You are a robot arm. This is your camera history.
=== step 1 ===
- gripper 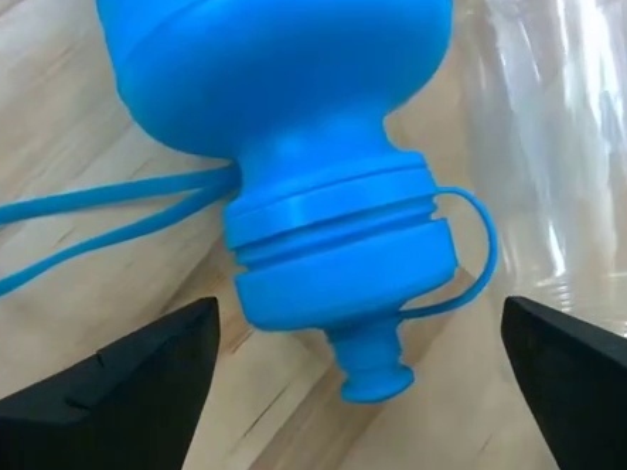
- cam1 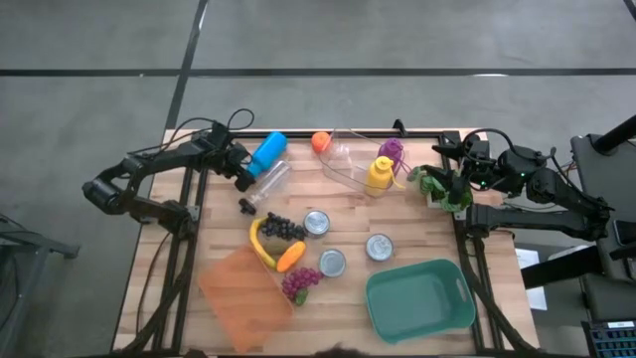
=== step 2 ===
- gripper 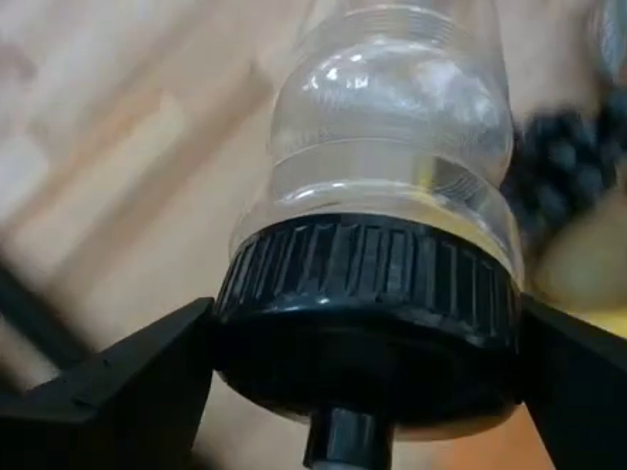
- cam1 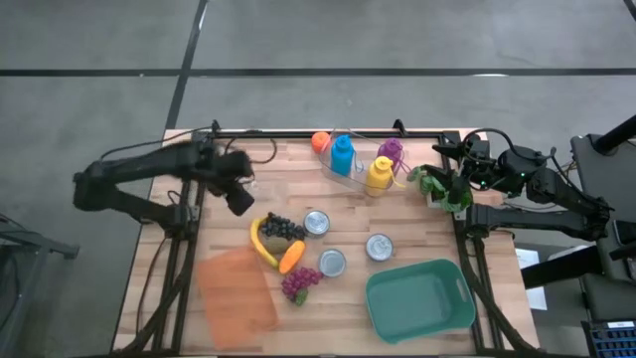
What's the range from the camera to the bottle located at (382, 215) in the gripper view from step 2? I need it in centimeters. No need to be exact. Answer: 8 cm
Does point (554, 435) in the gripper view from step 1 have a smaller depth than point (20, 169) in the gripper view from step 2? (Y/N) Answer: Y
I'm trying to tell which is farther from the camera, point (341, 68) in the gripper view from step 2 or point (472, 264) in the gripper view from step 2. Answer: point (341, 68) in the gripper view from step 2
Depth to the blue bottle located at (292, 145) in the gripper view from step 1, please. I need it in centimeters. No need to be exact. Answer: 8 cm
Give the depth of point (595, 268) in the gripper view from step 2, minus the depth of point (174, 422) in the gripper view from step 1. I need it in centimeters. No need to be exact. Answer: 17 cm
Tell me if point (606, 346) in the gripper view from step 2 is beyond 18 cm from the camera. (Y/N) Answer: N
